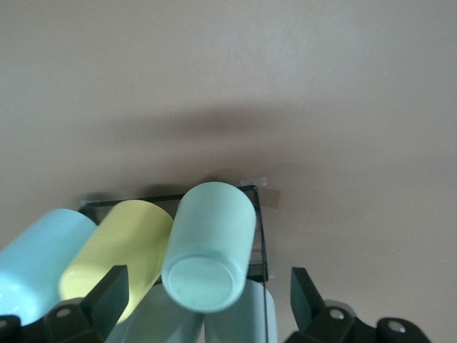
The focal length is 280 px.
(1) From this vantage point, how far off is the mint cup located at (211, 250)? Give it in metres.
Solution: Approximately 0.185 metres.
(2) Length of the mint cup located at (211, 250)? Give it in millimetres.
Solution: About 105 millimetres, I think.
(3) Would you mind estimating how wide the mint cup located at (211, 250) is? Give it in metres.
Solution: Close to 0.062 metres.
